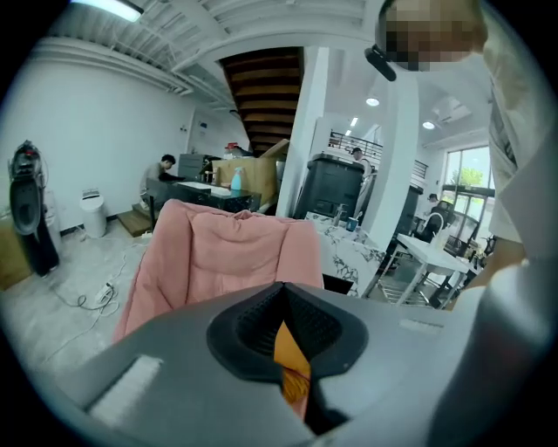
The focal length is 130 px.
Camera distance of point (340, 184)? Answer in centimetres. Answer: Roughly 115.1 cm.
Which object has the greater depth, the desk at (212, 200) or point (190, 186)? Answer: Point (190, 186).
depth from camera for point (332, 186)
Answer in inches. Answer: Roughly 45.9 in.
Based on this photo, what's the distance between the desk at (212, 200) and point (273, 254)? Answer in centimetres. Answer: Roughly 47.0 cm.
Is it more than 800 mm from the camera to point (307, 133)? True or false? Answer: True.
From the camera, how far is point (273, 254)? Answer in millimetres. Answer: Roughly 505 mm.
